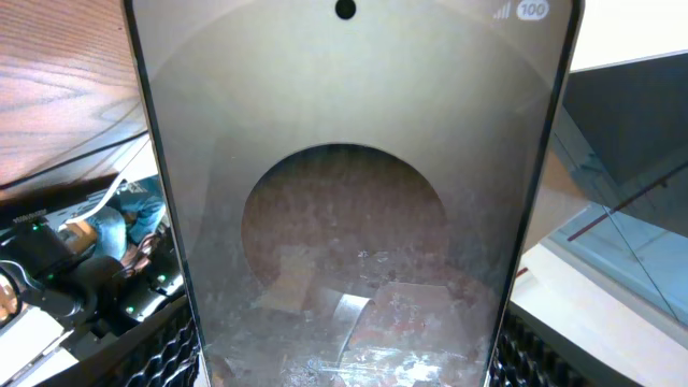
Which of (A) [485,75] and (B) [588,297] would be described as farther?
(B) [588,297]

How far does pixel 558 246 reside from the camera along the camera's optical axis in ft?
8.590

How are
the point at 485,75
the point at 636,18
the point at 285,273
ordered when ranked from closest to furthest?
the point at 485,75, the point at 285,273, the point at 636,18

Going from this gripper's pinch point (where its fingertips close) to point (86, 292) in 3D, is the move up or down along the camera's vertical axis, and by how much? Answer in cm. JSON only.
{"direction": "down", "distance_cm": 8.3}

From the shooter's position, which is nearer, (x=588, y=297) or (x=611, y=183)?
(x=611, y=183)

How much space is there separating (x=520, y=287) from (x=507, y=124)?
3.125 meters

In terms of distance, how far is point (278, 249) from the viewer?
0.277 ft

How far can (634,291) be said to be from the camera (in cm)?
219.7

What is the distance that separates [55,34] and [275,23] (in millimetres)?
271

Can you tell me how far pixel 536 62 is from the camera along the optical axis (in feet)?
0.212

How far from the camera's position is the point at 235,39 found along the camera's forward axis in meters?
0.066

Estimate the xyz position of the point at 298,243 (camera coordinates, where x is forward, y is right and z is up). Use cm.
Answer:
(8.4, -1.1, -1.2)

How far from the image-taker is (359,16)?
63 millimetres

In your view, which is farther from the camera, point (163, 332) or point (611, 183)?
point (611, 183)

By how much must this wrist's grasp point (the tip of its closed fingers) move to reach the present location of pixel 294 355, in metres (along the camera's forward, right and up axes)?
(0.002, -0.014, -0.011)

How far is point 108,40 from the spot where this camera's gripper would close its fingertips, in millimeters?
316

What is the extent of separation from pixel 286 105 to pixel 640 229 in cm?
311.6

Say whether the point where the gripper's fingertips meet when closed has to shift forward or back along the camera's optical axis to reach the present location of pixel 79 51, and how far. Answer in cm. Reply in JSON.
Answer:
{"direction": "forward", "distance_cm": 17.6}

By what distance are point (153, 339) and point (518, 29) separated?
9.6 centimetres

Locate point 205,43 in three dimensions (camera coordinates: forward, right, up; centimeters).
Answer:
(6.6, -2.7, 2.9)

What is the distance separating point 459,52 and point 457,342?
71 mm

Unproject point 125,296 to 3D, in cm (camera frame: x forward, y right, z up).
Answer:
(42.5, -27.1, -12.5)

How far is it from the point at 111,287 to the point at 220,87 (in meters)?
0.472

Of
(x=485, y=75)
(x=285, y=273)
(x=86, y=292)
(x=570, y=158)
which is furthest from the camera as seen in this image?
(x=570, y=158)

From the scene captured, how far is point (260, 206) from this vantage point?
0.080m

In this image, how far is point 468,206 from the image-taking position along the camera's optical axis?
78mm

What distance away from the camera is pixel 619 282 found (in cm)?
230.1
